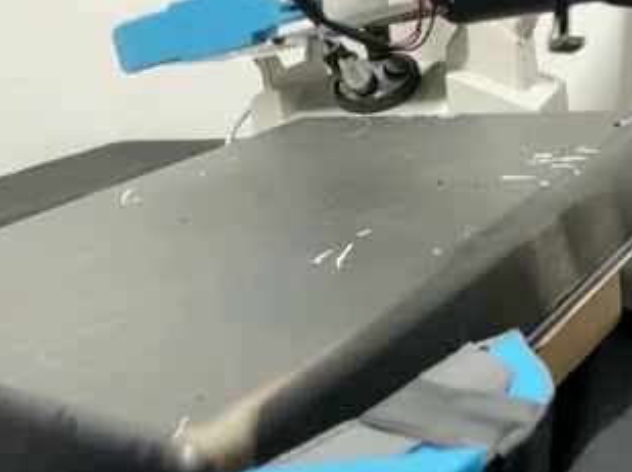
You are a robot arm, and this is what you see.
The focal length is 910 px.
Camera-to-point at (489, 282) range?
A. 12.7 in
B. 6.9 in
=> A
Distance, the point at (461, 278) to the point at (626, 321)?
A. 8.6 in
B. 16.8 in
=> A
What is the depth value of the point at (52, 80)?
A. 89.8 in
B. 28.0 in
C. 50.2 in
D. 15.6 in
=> C
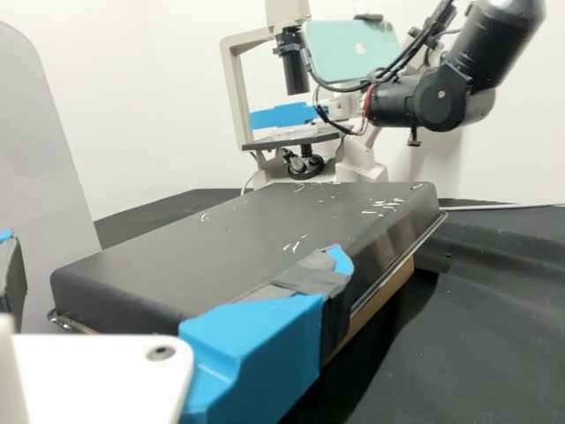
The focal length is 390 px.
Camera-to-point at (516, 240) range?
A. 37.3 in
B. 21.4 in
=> B
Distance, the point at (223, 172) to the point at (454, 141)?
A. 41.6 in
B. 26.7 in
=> B
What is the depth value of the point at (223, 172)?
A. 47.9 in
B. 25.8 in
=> A
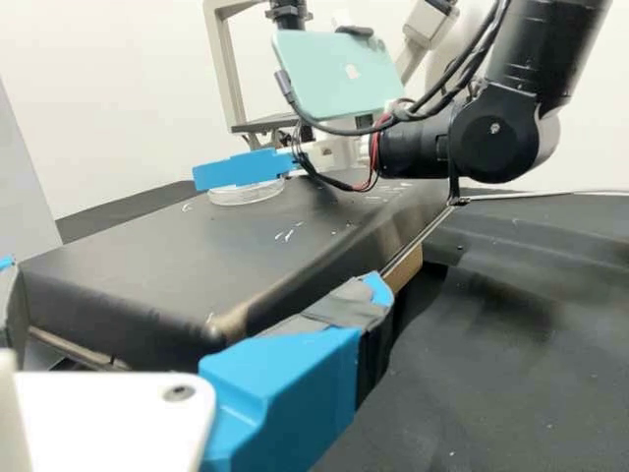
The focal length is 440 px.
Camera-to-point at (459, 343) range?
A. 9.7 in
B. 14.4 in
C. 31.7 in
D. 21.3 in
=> B
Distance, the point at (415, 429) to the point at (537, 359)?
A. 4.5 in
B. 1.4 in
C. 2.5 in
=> A
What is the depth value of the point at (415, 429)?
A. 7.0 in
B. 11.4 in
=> B
